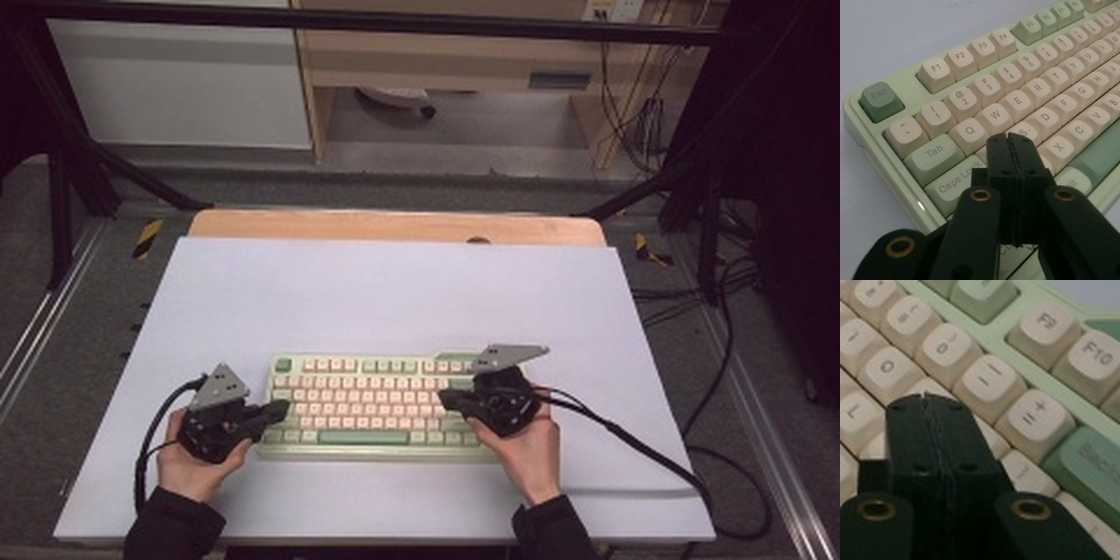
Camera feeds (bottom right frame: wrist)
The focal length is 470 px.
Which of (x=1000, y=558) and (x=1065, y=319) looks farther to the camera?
(x=1065, y=319)

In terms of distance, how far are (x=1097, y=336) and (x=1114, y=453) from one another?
3.7 cm

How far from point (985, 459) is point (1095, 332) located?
88 mm

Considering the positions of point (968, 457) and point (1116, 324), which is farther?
point (1116, 324)

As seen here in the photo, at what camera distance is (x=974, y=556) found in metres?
0.077

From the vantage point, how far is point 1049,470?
14.2cm

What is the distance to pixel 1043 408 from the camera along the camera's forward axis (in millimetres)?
146

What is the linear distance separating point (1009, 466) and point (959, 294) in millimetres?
66

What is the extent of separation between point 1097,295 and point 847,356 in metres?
0.113

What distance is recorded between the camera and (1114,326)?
0.167m

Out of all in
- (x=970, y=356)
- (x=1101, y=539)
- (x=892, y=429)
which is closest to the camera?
(x=892, y=429)

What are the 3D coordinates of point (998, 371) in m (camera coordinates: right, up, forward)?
(0.005, 0.015, 0.151)

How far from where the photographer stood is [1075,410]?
0.152 m

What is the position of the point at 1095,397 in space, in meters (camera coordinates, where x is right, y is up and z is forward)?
(0.034, 0.007, 0.152)

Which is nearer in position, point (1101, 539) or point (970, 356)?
point (1101, 539)

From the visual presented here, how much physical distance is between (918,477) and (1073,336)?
0.321 ft

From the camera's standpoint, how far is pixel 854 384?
15.6 centimetres

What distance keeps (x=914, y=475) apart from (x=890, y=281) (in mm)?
115

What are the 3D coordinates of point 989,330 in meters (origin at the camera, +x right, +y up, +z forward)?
(0.003, 0.031, 0.167)

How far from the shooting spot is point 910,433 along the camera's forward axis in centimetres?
8.8

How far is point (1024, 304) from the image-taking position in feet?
0.562

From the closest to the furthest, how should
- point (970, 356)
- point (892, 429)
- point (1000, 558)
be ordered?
point (1000, 558)
point (892, 429)
point (970, 356)

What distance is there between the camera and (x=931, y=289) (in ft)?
0.581
